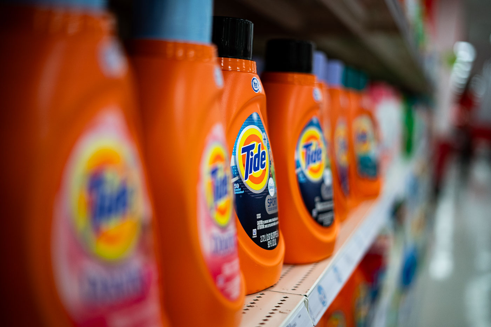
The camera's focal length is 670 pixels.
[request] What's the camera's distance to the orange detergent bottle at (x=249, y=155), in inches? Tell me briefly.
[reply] 28 inches or so.
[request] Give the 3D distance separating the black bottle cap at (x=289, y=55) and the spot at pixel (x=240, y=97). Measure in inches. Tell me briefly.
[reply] Estimated: 6 inches.
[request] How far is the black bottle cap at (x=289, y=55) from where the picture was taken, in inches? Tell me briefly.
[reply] Roughly 32 inches from the viewpoint.
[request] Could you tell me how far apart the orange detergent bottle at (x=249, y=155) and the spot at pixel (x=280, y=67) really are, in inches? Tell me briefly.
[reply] About 7 inches.
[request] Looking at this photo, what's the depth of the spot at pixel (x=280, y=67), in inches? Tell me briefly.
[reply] I'd say 33 inches.
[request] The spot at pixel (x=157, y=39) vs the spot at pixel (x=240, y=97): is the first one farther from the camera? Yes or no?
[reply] No.
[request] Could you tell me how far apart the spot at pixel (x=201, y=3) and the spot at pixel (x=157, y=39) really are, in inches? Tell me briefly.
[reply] About 2 inches apart.
